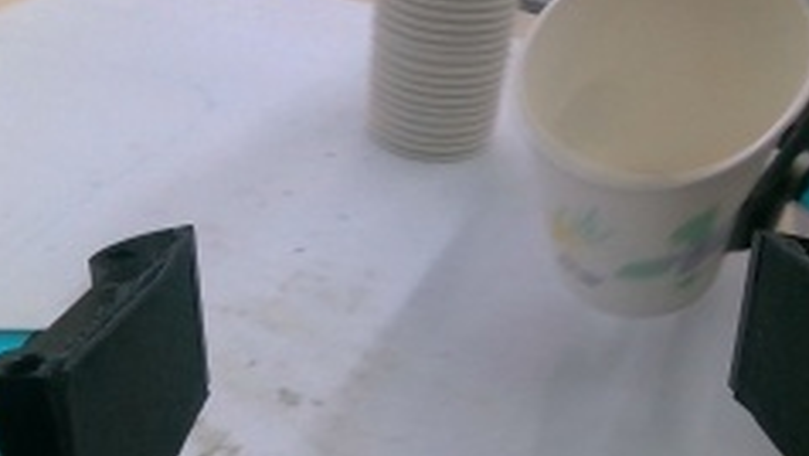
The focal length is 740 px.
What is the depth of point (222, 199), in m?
0.34
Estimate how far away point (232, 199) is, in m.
0.35
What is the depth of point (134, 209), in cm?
33.2
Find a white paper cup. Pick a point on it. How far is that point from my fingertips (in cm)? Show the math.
Where the fingertips would meet: pixel (467, 313), depth ≈ 11.4 cm
White paper cup: pixel (678, 45), depth ≈ 20.1 cm
Ahead = object depth − fingertip depth = 20.1 − 11.4 = 8.7 cm
Right of the fingertips ≈ 6.5 cm
Down from the fingertips ≈ -6.7 cm
Straight-line distance = √(ahead² + right² + down²) = √(8.7² + 6.5² + (-6.7)²) = 12.8 cm
